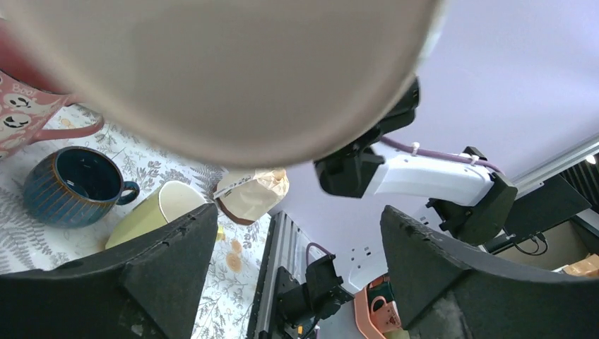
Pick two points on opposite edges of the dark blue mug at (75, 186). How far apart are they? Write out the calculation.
Actual size: about 8.3 cm
Opposite edges: (56, 151), (95, 221)
Size in pixels = sqrt((95 - 56)^2 + (221 - 151)^2) = 80 px
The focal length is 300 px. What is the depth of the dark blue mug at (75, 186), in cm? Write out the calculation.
Distance from the camera = focal length * actual size / size in pixels = 300 * 8.3 / 80 = 31.1 cm
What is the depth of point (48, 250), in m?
0.314
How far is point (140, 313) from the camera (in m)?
0.080
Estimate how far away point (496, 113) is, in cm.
73.4
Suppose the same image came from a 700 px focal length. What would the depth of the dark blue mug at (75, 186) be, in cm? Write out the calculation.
Distance from the camera = focal length * actual size / size in pixels = 700 * 8.3 / 80 = 72.6 cm
